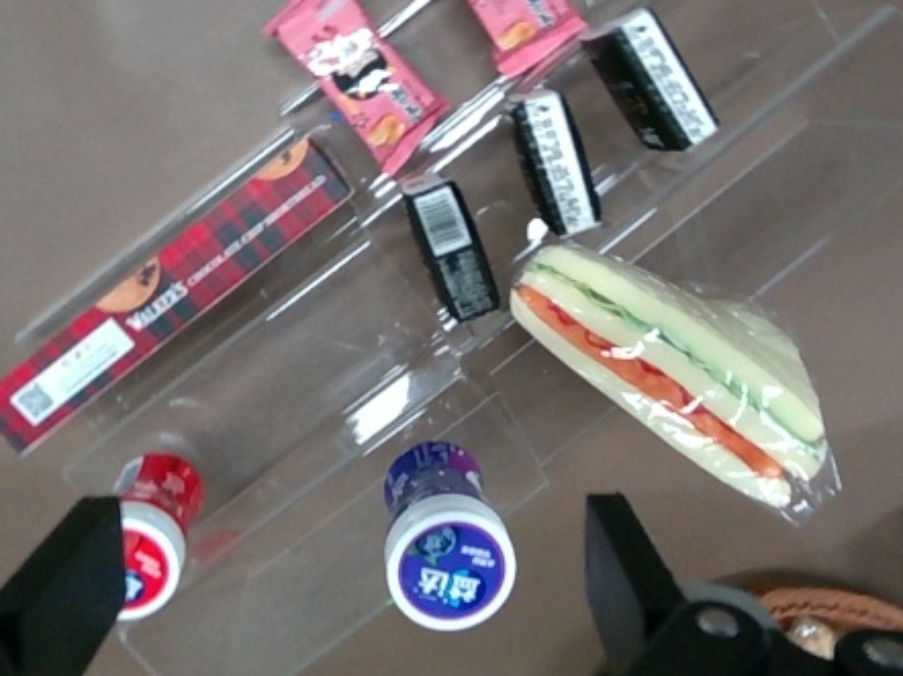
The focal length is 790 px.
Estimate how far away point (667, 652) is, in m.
0.09
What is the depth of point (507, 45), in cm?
47.2
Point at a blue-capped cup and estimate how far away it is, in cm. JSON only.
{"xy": [448, 550], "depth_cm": 32.8}
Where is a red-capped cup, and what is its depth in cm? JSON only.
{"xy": [154, 529], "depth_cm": 38.4}
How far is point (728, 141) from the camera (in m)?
0.40
